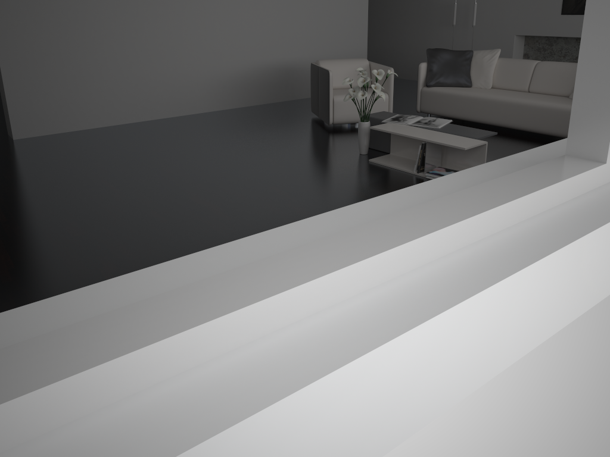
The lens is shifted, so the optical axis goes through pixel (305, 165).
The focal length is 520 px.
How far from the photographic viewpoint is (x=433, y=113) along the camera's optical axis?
247 inches

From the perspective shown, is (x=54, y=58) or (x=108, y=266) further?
(x=54, y=58)

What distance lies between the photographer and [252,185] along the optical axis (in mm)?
4094

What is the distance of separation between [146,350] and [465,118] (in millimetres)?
5707

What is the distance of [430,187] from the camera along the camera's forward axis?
1393mm

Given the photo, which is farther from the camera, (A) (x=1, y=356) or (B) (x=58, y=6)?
(B) (x=58, y=6)

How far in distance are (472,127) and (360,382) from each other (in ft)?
16.0

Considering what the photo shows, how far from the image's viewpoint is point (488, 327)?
1845 mm

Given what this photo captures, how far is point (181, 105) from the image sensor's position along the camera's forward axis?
6.72 meters

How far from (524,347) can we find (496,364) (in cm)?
19

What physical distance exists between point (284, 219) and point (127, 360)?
2.78 meters

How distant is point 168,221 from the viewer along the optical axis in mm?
3431

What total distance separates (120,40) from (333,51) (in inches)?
128

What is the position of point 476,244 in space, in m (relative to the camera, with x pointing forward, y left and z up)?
(1.06, -0.35, -0.16)

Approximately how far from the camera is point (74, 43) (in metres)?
5.79

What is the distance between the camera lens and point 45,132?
229 inches

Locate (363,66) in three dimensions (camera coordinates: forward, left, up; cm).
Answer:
(638, -71, 120)

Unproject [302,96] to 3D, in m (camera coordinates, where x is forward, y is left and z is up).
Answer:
(7.87, 0.03, 1.03)

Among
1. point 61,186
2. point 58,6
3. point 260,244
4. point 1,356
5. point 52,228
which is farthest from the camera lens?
point 58,6

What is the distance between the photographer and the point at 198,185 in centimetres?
410

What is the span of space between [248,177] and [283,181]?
31cm

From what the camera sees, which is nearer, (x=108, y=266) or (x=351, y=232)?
(x=351, y=232)

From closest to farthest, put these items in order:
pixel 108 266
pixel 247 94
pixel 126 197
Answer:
pixel 108 266
pixel 126 197
pixel 247 94
